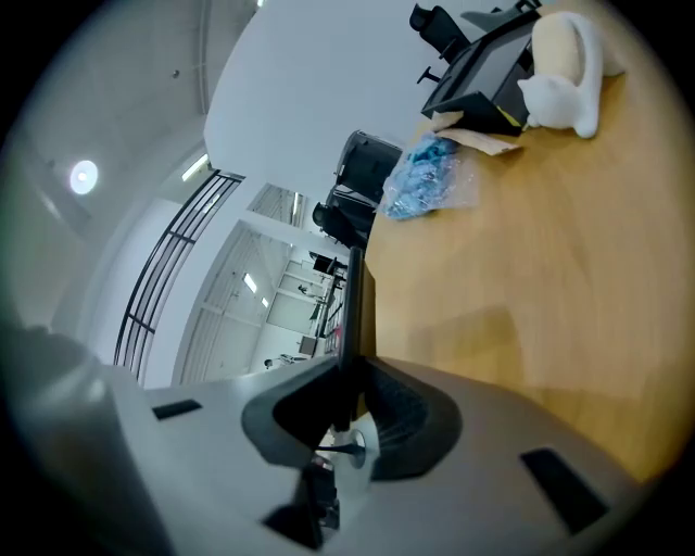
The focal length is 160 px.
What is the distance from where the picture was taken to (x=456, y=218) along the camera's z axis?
0.707 ft

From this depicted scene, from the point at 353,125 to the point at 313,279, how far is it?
3.902 meters

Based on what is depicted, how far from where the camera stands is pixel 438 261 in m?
0.234

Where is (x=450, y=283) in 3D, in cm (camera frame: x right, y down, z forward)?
(13.2, 1.1, 19.7)

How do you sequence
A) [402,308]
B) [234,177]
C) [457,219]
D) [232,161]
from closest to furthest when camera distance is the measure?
[457,219] → [402,308] → [232,161] → [234,177]

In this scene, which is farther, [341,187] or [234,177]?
[234,177]

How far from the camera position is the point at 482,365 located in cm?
12.0

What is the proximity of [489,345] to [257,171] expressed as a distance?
11.173ft

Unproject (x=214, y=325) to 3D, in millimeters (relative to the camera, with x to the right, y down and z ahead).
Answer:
(-2434, 894, 2400)

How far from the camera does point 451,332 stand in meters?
0.171

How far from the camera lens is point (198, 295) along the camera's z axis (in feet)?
5.664

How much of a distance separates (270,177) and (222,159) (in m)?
1.038

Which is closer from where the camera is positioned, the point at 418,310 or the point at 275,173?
the point at 418,310

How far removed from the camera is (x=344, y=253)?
2574mm

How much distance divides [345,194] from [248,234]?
6.562 feet

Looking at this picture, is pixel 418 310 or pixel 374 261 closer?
pixel 418 310

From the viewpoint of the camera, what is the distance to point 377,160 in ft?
4.564

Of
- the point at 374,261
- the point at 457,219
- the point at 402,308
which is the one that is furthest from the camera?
the point at 374,261

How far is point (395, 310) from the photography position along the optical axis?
0.306m

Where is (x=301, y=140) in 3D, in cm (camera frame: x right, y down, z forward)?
(-67.3, -187.0, 185.3)

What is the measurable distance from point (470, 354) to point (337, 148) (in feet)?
8.373

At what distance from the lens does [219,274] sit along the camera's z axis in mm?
2268

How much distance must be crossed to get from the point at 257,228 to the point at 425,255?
106.94 inches
